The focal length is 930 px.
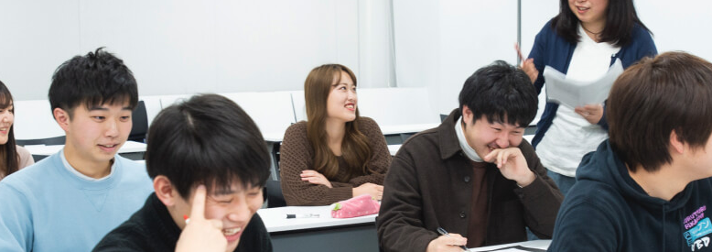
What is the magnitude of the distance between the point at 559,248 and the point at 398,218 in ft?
2.99

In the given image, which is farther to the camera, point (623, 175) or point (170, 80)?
point (170, 80)

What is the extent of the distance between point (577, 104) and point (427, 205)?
657 mm

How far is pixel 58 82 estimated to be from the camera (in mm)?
2074

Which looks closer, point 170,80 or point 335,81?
point 335,81

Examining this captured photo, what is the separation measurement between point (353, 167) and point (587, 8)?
1248 millimetres

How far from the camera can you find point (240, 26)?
9.23 meters

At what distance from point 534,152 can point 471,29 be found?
593 cm

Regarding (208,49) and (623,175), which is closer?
(623,175)

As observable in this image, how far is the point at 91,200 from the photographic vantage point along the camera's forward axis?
6.87 feet

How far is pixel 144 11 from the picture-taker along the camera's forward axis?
8774mm

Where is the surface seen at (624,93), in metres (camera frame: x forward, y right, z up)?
(1.68, 0.49, 0.06)

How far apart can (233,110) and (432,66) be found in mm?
7780

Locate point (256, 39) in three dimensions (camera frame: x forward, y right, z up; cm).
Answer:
(930, -99, 86)

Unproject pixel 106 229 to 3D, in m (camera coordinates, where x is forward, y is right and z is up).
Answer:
(2.10, -0.57, -0.23)

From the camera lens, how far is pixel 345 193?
12.0 ft

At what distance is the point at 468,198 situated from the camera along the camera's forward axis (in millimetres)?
2639

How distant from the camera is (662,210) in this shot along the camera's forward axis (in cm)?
173

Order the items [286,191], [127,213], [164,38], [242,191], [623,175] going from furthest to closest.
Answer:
[164,38]
[286,191]
[127,213]
[623,175]
[242,191]

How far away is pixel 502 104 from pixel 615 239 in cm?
81

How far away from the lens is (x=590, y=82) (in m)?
2.83

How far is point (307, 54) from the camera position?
9542mm

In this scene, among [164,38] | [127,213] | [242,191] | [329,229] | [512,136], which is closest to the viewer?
[242,191]
